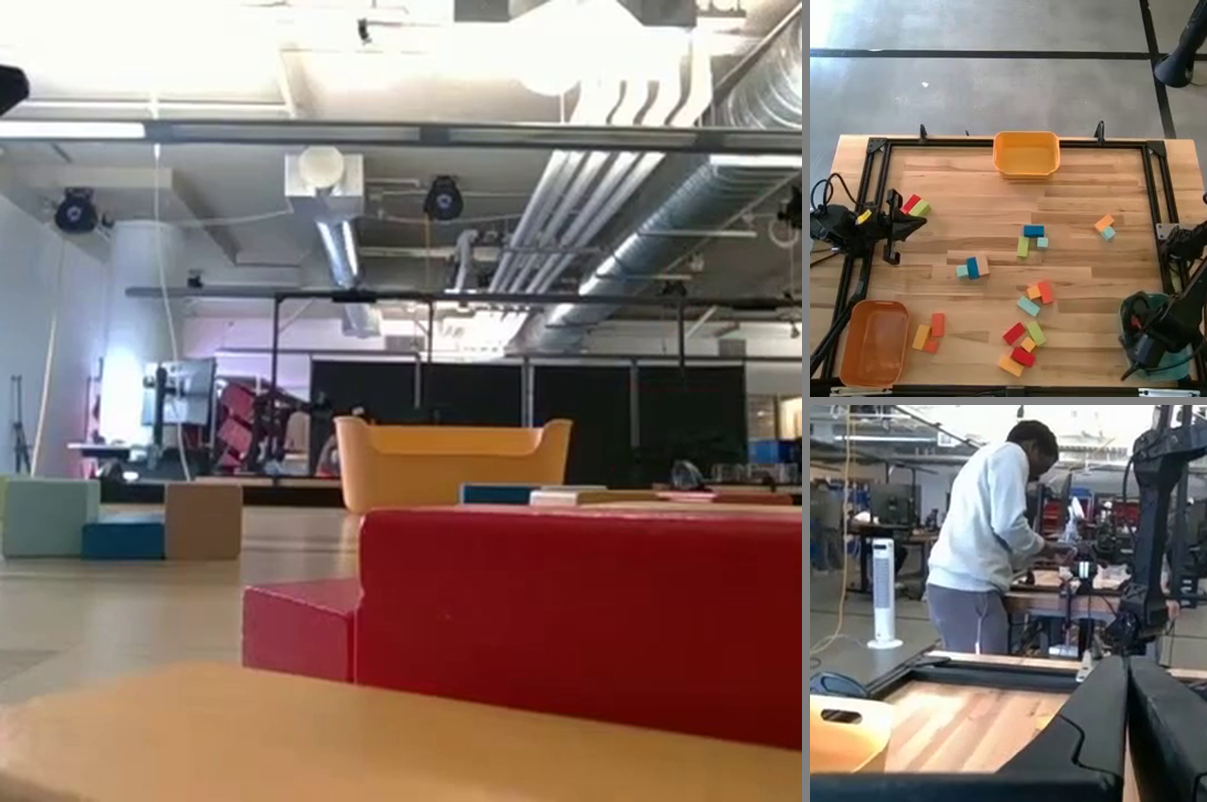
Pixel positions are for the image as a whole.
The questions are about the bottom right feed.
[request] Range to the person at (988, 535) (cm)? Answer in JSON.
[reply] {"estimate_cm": 161.5}
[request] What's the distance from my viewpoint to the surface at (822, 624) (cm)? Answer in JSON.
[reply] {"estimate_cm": 469.0}
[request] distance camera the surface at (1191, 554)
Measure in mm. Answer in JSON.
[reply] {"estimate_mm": 2223}
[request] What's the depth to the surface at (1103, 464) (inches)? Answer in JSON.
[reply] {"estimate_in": 186.8}
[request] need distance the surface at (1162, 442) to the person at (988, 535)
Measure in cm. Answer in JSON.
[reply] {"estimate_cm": 99.6}
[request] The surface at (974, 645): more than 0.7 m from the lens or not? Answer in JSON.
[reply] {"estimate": true}
